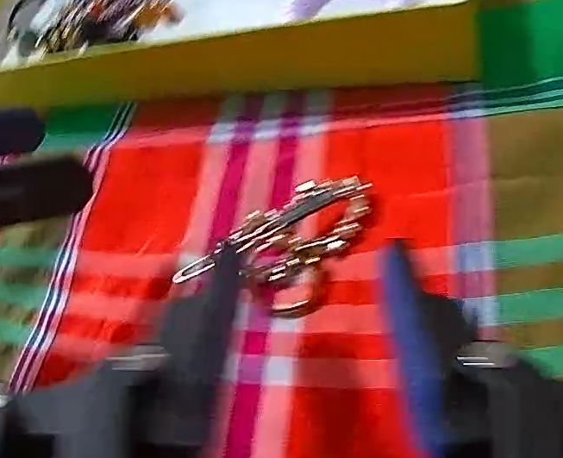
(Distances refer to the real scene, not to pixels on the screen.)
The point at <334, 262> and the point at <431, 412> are 8 cm apart.
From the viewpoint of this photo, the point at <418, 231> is 15 cm away.
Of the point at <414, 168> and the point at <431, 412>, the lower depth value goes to the point at <431, 412>.
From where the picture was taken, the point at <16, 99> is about 23 cm away.
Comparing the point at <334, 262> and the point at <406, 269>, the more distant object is the point at <334, 262>.
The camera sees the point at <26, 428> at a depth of 7 cm.
